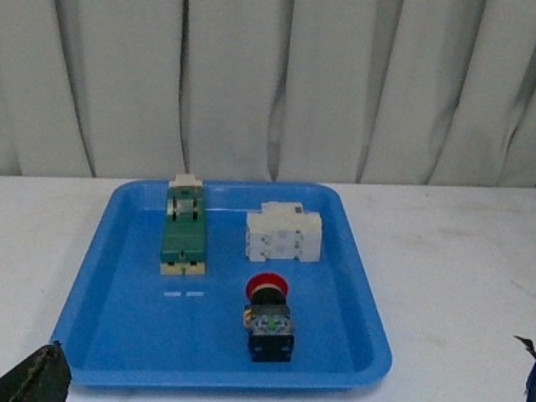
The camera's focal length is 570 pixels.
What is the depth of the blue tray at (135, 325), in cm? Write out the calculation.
True size ≈ 25.9 cm
Opposite edges: (73, 285), (368, 285)
Size in pixels = 368 − 73 = 295 px
Distance from the camera = focal length × true size / size in pixels = 570 × 25.9 / 295 = 50.0 cm
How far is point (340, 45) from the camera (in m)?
0.624
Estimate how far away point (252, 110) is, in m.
0.666
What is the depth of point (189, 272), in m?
0.566
